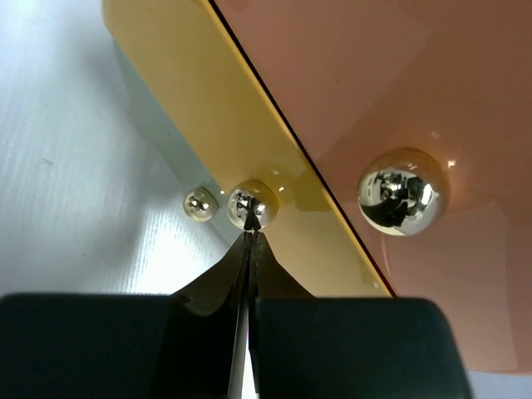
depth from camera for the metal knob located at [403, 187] about 3.1 inches
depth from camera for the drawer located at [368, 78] about 3.1 inches
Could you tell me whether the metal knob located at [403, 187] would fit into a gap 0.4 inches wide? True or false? false
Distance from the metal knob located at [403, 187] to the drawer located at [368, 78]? about 1.1 inches
